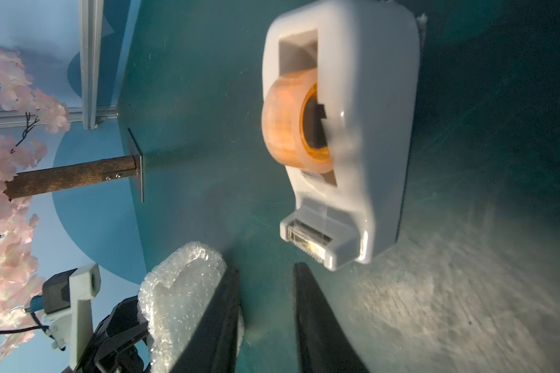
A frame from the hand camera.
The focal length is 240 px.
If this photo were rotated 180 degrees, which would then sit nearer the top edge, the orange tape roll seen at x=293, y=111 or the white tape dispenser seen at x=340, y=53?
Answer:
the orange tape roll
Suppose someone pokes the bubble wrap seen at x=178, y=288 so it slides right in the picture; does it go toward the centre or away from the centre of the frame?
Answer:
toward the centre
